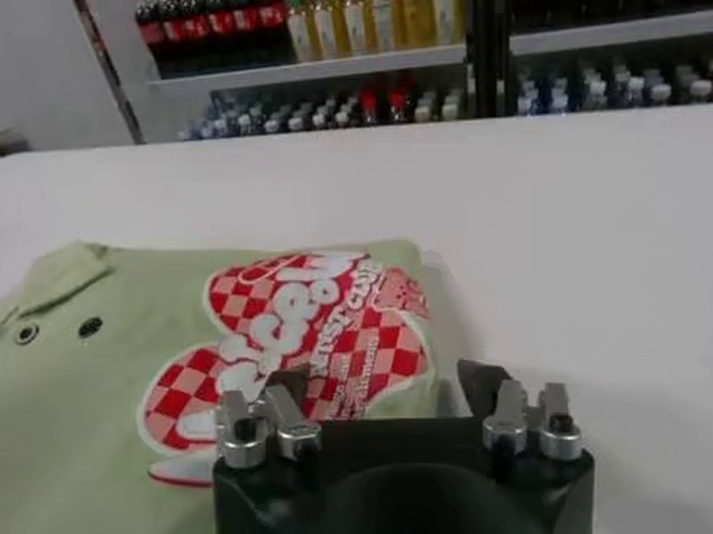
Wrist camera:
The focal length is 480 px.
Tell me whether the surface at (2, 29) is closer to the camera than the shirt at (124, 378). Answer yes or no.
no
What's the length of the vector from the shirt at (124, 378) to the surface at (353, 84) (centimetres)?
133.9 cm
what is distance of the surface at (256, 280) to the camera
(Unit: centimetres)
31.2 cm, roughly.
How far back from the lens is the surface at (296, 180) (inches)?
It's 18.7 in away.
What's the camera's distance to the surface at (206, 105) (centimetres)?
Roughly 161.6 cm.
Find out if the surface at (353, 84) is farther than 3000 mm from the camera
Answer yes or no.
no
